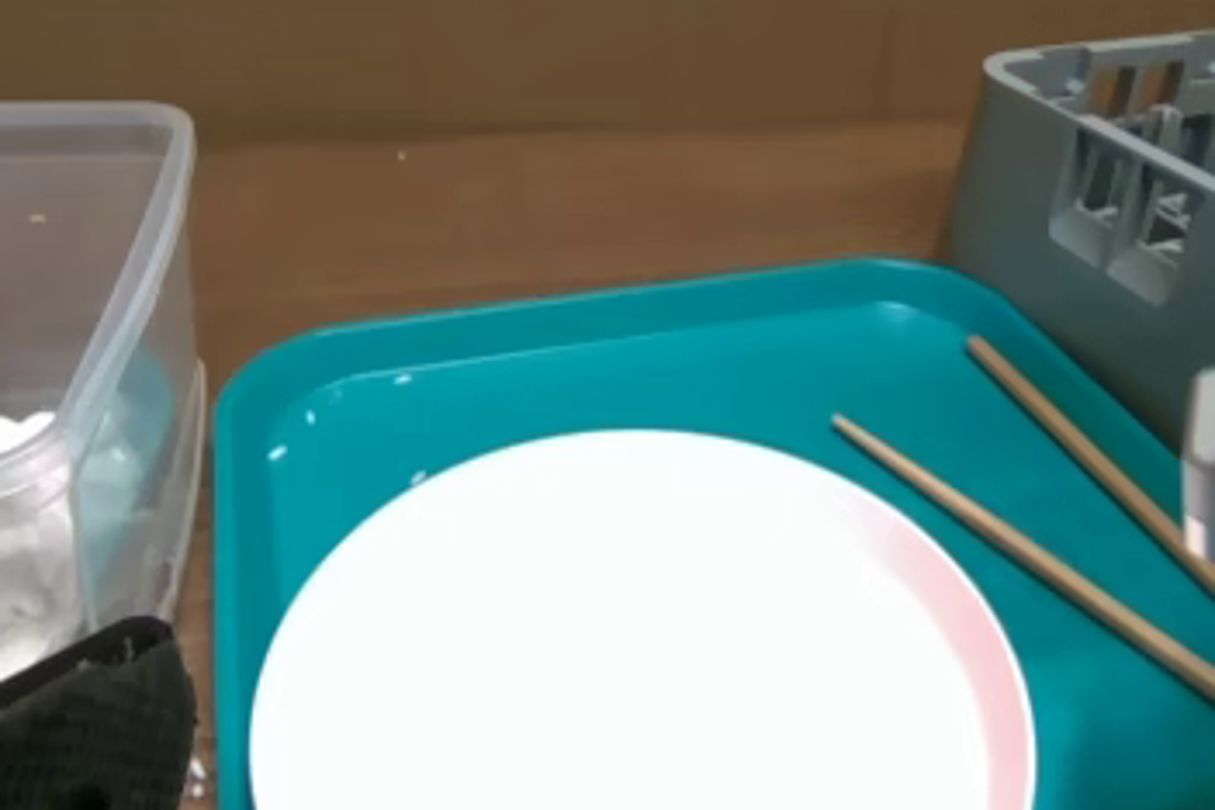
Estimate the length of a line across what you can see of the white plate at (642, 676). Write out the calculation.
Real size ≈ 18.6 cm
Edges: (264, 668), (1019, 668)
Size in the image = 1019 − 264 = 755 px
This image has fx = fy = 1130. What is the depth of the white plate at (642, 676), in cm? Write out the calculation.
Distance = focal length × real size ÷ size in the image = 1130 × 18.6 ÷ 755 = 27.8 cm
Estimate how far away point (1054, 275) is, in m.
0.445
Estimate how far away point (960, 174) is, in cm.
48.6
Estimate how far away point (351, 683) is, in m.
0.278
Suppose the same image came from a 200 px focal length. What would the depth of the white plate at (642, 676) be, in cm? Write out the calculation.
Distance = focal length × real size ÷ size in the image = 200 × 18.6 ÷ 755 = 4.9 cm
